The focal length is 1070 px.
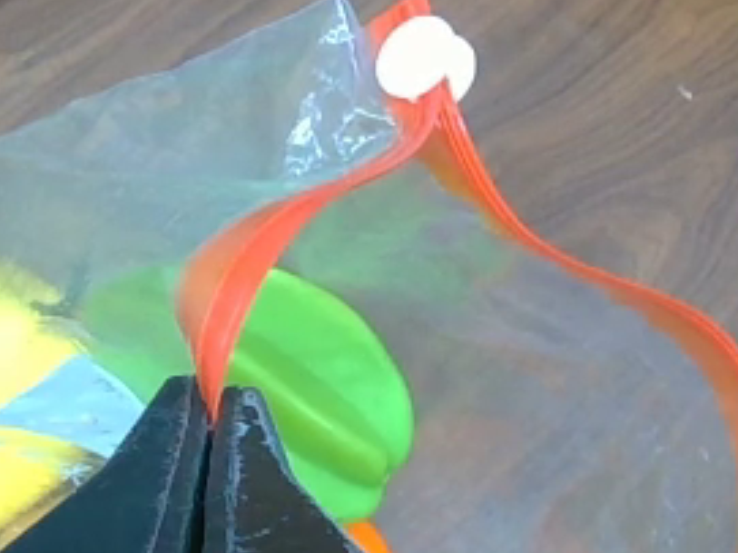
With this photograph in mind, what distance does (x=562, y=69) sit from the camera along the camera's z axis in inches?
18.46

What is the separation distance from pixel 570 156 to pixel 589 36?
0.199ft

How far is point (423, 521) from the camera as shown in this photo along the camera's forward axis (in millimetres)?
394

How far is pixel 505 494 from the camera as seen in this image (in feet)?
1.33

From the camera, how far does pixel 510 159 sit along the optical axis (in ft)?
1.47

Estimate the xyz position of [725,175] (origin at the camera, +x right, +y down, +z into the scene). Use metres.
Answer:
(0.155, -0.045, 0.476)

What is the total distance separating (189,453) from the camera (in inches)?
4.66

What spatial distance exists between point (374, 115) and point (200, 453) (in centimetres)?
8.4

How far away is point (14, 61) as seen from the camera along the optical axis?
0.40 m

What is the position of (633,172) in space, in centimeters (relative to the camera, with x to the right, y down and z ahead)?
(11.2, -4.5, 46.4)

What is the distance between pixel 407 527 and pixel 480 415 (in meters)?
0.05

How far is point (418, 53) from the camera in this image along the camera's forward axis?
0.589 ft

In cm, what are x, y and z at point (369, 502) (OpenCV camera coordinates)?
(-0.1, 5.9, 28.4)

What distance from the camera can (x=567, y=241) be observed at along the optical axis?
44.5 centimetres

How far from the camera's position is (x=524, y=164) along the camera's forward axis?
0.45m
